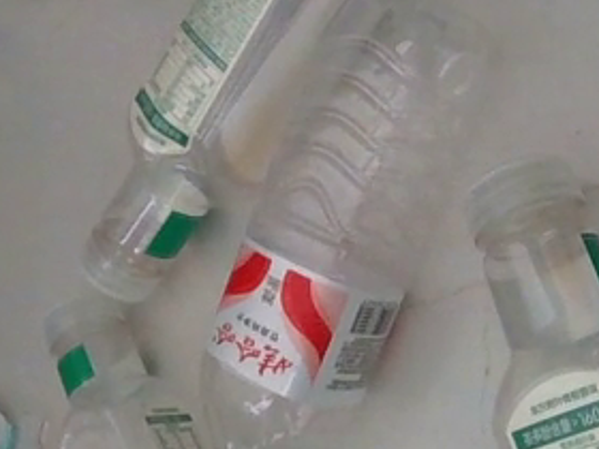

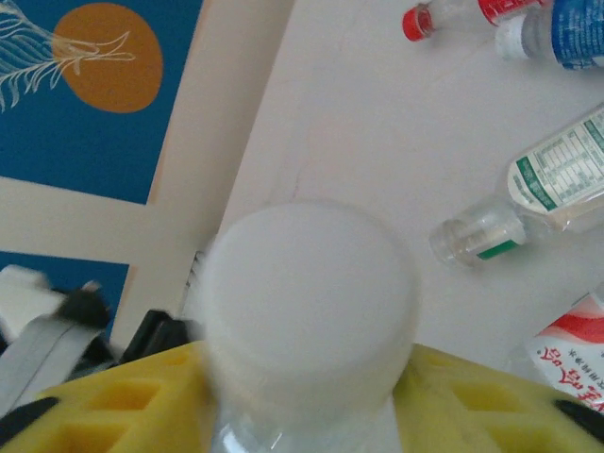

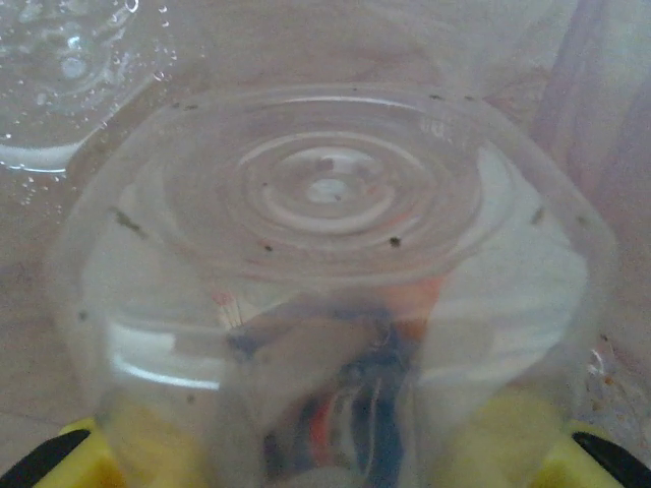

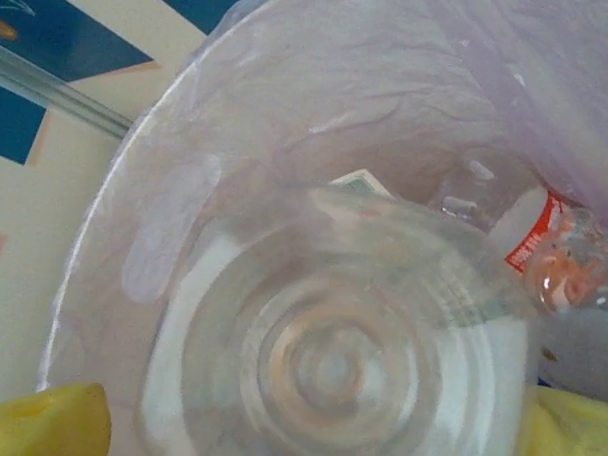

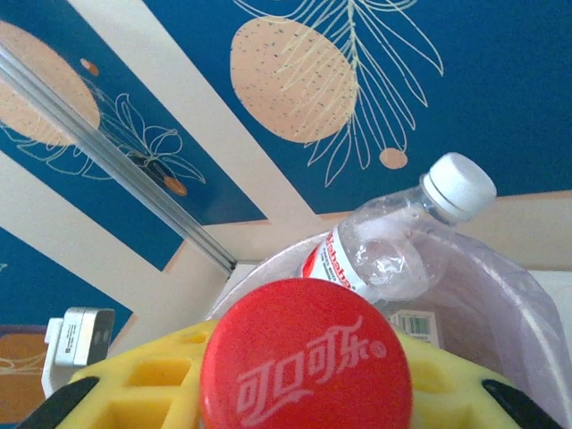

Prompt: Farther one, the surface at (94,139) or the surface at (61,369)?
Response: the surface at (94,139)

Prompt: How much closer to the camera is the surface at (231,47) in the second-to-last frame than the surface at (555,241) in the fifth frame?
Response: 19.0 centimeters

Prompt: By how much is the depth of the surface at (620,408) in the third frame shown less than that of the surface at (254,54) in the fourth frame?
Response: 5.4 centimeters

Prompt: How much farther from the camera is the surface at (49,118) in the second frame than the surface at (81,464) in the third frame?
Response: 50.9 centimeters

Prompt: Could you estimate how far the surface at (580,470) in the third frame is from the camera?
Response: around 5.5 centimeters

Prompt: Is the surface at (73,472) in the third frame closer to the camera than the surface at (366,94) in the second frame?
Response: yes

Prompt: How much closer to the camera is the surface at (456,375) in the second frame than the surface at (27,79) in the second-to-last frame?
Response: 71.5 centimeters

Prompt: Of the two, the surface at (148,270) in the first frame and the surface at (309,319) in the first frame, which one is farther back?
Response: the surface at (148,270) in the first frame

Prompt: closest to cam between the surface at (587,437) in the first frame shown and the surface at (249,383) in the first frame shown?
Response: the surface at (587,437) in the first frame shown

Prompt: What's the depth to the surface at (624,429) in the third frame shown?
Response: around 19.4 centimeters

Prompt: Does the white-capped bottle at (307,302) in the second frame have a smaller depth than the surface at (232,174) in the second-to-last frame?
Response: yes

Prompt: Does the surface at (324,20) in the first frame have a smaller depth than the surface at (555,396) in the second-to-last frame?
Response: no

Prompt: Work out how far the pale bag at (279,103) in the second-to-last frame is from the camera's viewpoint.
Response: around 26.9 centimeters

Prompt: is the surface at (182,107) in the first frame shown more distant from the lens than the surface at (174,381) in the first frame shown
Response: no

